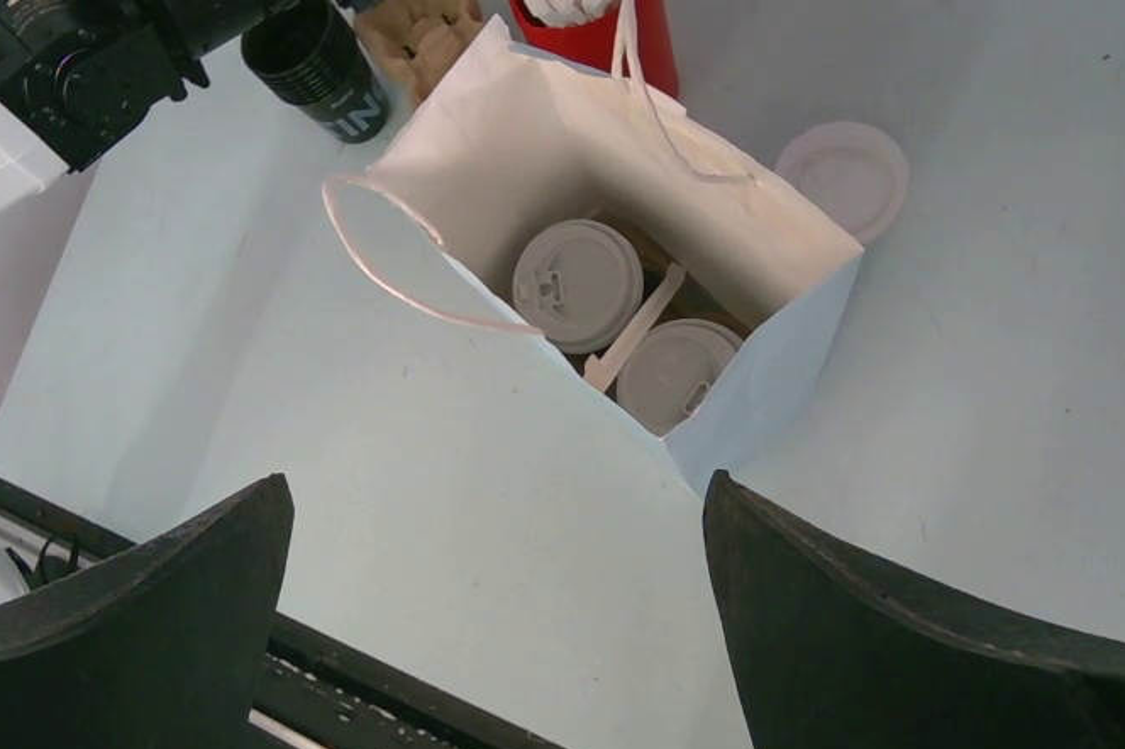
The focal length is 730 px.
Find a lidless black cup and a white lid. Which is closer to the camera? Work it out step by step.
Lidless black cup: at (304, 58), depth ≈ 58.9 cm
White lid: at (578, 266), depth ≈ 49.4 cm
Compare the depths: 49.4 < 58.9
Answer: white lid
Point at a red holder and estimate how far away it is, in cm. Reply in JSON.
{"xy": [583, 43], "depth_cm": 51.2}
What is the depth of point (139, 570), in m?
0.094
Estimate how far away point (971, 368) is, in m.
0.509
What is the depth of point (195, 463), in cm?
70.8
